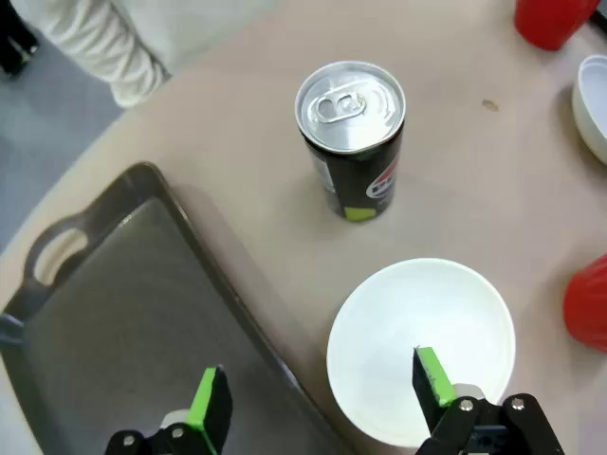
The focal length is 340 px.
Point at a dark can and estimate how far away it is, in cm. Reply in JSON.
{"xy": [351, 106], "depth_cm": 14.6}
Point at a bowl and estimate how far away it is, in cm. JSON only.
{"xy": [434, 303], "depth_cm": 18.3}
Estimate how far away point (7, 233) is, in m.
1.256
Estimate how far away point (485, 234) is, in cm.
23.1
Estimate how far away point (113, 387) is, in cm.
25.2
